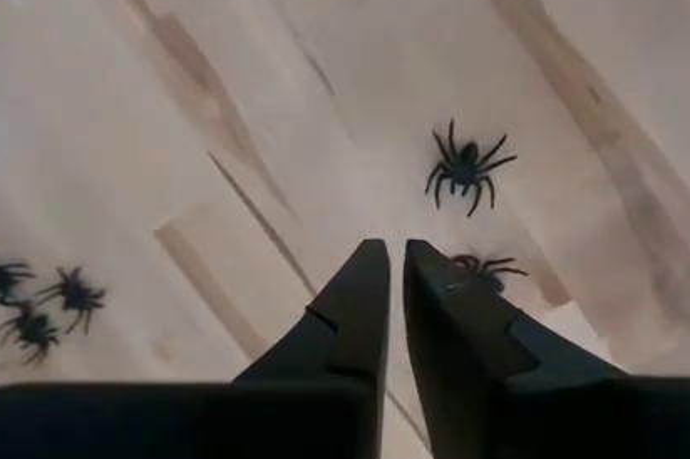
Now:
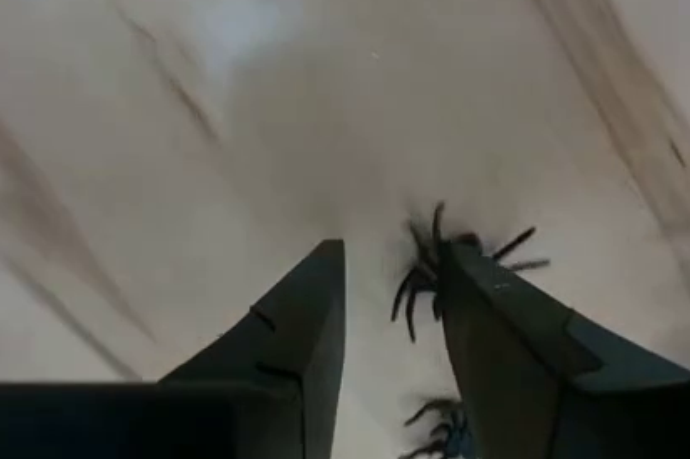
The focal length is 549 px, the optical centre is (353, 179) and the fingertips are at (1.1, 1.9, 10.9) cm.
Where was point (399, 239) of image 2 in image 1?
[428, 142]
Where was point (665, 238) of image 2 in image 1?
[593, 149]
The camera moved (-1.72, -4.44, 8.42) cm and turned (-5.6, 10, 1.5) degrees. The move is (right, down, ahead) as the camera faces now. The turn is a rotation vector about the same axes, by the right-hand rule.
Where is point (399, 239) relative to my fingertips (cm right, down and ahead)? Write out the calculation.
In image 1: (428, 142)
Lens distortion: small
With the camera's turn undone = (428, 142) rotated by (5.6, -10, -1.5) degrees = (330, 87)
Parallax in y = 87 − 239 = -152 px
Pixels from centre = 87 − 179 = -92 px
Depth = (focal length × move down − pixels from centre × move ahead) / parallax = (549 × (-4.44) − (-92) × 8.42) / (-152) = (-2437.56 − (-774.64)) / (-152) = -1662.92 / (-152) = 10.9 cm
Right of the camera = (x − centre x) × depth / focal length = (399 − 353) × 10.9 / 549 = 0.9 cm
Down from the camera = (y − centre y) × depth / focal length = (239 − 179) × 10.9 / 549 = 1.2 cm
Offset = (right, down, depth) − fingertips = (0.9, 1.2, 10.9) − (1.1, 1.9, 10.9) = (-0.2, -0.7, 0.0) cm
Would closing now pinch that exact spot? yes
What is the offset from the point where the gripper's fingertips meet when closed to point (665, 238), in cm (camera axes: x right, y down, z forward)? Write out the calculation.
In image 1: (593, 149)
Lens distortion: small
With the camera's turn undone = (593, 149) rotated by (5.6, -10, -1.5) degrees = (486, 93)
Parallax in x = 486 − 665 = -179 px
Pixels from centre = 486 − 353 = 133 px
Depth = (focal length × move right − pixels from centre × move ahead) / parallax = (549 × (-1.72) − 133 × 8.42) / (-179) = (-944.28 − 1119.86) / (-179) = -2064.14 / (-179) = 11.5 cm
Right of the camera = (x − centre x) × depth / focal length = (665 − 353) × 11.5 / 549 = 6.5 cm
Down from the camera = (y − centre y) × depth / focal length = (238 − 179) × 11.5 / 549 = 1.2 cm
Offset = (right, down, depth) − fingertips = (6.5, 1.2, 11.5) − (1.1, 1.9, 10.9) = (5.4, -0.7, 0.6) cm
Would closing now pinch that exact spot? no
